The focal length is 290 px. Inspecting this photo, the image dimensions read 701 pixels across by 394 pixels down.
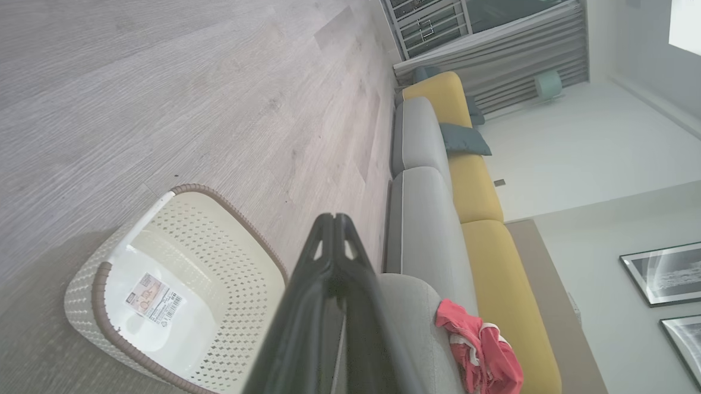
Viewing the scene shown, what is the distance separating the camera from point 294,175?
956 mm

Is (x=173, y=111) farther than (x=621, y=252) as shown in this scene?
No

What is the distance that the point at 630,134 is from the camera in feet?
9.023

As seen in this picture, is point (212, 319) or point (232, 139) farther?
point (232, 139)

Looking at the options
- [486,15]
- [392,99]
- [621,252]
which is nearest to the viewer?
[621,252]

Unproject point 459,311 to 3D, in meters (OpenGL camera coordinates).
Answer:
(0.280, -0.298, -0.765)

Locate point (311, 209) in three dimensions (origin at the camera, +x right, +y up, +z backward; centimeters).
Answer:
(-13.8, -4.1, -100.2)

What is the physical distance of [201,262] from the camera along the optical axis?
21.23 inches

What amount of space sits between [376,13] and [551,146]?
2584 millimetres

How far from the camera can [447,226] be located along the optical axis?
1.527 metres

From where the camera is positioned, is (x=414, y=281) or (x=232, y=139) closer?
(x=232, y=139)

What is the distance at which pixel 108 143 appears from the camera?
461 millimetres

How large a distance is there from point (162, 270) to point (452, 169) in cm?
266.8

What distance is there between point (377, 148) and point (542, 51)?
3.064 m

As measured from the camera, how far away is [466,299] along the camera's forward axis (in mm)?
1263

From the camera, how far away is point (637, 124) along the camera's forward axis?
2.822 m

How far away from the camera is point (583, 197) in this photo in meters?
2.466

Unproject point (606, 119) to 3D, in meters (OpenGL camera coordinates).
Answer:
(2.731, 0.828, -3.051)

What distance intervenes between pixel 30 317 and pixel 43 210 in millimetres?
138

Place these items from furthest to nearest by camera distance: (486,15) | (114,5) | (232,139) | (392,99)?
(486,15) > (392,99) > (232,139) > (114,5)

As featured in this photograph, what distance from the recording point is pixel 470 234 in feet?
7.108

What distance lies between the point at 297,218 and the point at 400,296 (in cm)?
38.0

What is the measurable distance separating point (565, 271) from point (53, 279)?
2990 mm
